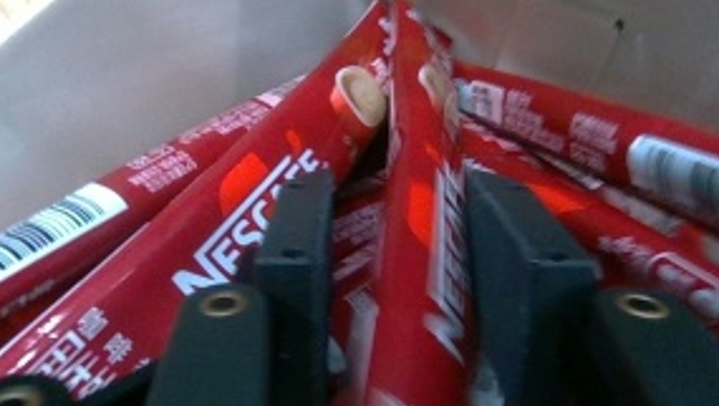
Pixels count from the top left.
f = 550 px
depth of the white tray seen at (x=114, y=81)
I'd say 10.2 centimetres.
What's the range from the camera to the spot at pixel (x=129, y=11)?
9.7 centimetres or so.
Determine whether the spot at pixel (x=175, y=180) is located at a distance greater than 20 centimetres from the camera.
no
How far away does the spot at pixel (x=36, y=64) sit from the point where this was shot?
Depth: 8.6 centimetres.
